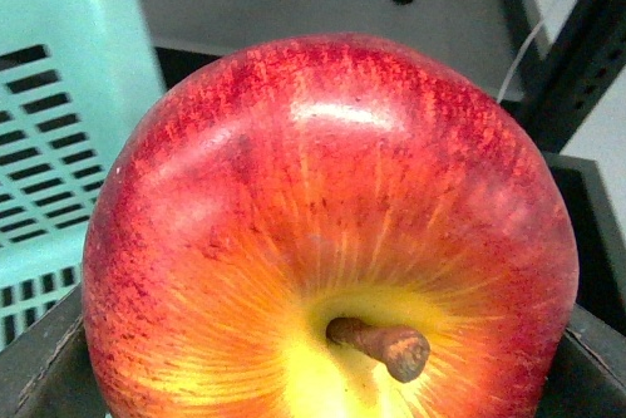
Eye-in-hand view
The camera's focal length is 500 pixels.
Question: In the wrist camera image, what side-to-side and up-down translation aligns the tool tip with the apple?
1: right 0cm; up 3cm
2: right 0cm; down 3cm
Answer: 1

